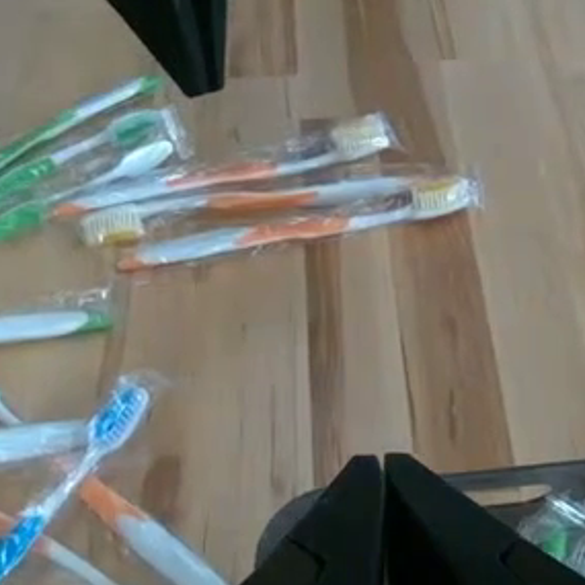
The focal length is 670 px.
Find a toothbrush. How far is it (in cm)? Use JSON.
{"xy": [440, 198], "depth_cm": 35.3}
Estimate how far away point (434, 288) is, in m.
0.333
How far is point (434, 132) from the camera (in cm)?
38.5
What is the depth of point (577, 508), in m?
0.205
